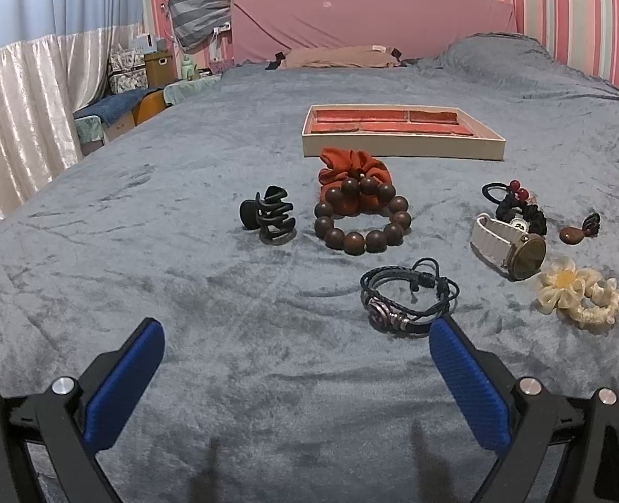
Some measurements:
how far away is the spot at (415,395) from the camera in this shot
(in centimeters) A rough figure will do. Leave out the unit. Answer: 17
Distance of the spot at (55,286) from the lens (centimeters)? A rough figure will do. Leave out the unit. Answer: 25
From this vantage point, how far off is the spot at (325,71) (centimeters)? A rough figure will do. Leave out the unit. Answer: 136
